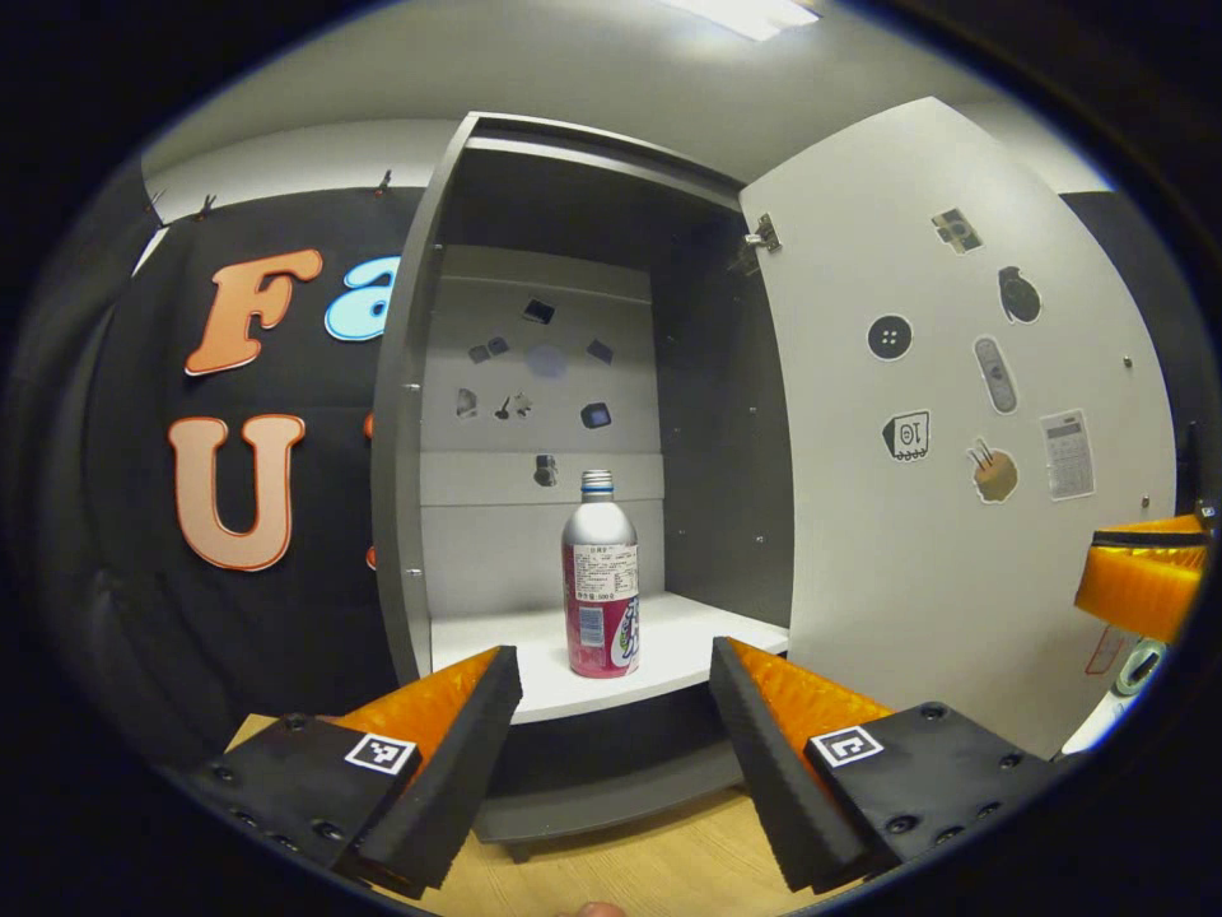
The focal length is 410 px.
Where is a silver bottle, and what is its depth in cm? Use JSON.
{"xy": [600, 585], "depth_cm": 32.2}
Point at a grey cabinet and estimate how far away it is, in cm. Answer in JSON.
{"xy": [401, 420], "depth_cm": 24.1}
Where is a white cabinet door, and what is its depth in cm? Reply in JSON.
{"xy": [941, 446], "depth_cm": 23.3}
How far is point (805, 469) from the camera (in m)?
0.370
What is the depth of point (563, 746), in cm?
42.1
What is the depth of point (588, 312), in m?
0.627
